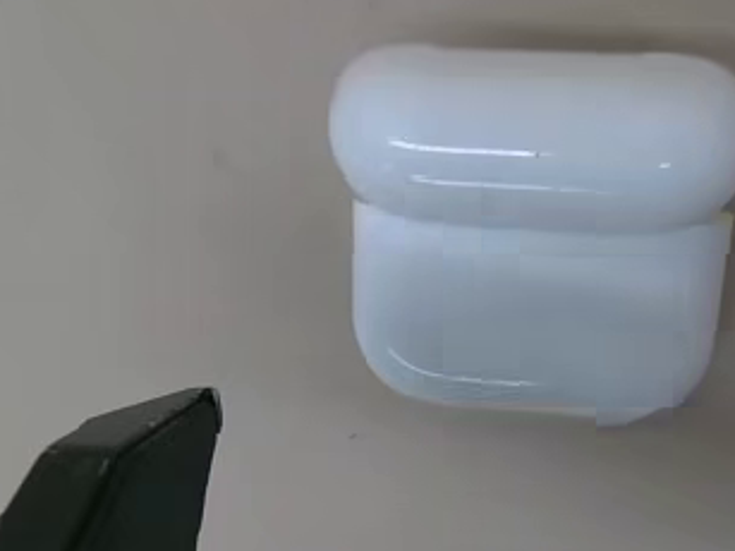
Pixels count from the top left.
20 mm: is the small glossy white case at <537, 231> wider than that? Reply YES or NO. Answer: YES
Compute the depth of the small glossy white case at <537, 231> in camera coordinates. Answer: 111 mm
